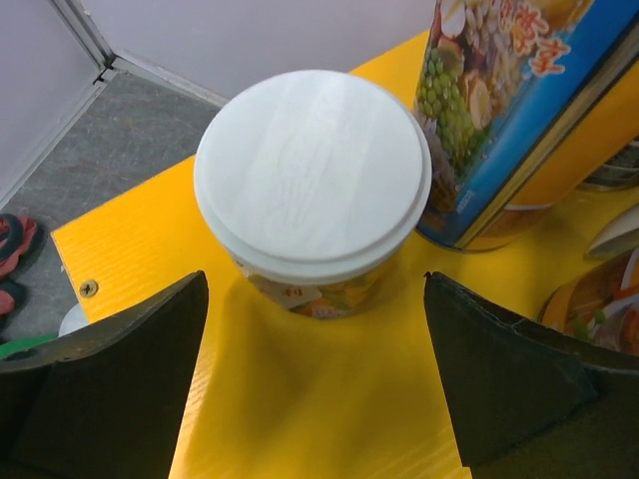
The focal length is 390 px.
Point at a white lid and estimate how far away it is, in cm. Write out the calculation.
Location: (312, 180)
Opposite edges: (212, 121), (403, 242)
Size in pixels = √((403 − 212)² + (242 − 121)²) = 226 px
Physical size ≈ 6.3 cm
Depth = focal length × physical size ÷ size in pixels = 390 × 6.3 ÷ 226 = 10.9 cm
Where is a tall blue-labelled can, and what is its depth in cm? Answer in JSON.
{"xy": [519, 110], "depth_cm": 8.9}
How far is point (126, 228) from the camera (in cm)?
18.0
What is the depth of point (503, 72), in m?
0.087
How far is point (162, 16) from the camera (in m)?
0.537
